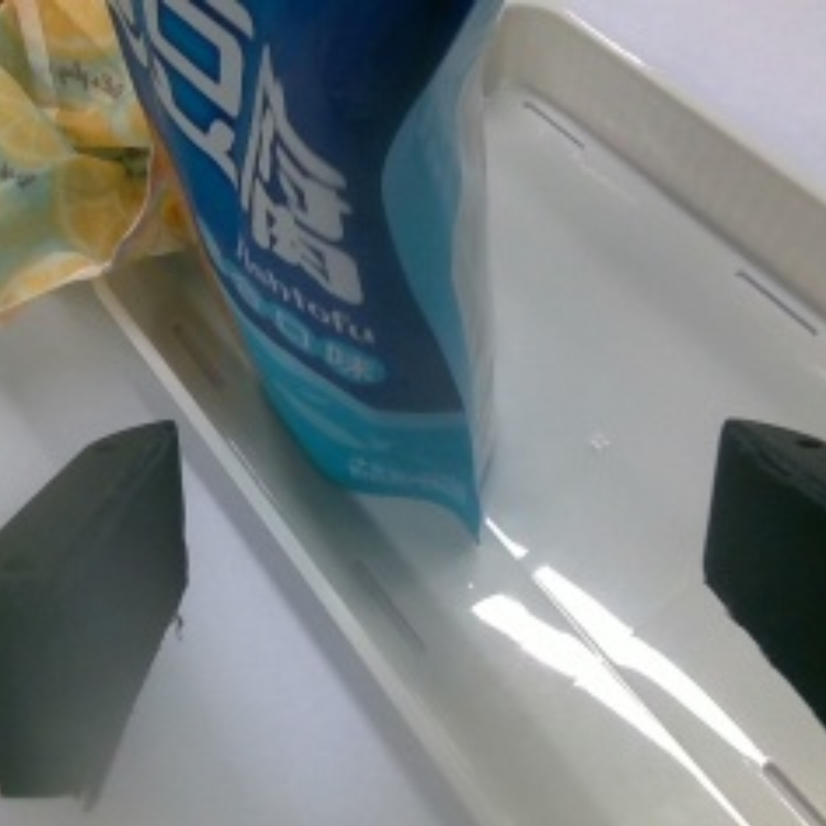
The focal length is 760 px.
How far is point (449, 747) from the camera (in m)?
0.218
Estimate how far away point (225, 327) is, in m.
0.286
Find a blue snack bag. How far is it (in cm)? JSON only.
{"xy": [313, 99], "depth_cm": 11.9}
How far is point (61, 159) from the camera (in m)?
0.238
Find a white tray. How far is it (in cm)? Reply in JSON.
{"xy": [705, 306], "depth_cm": 27.4}
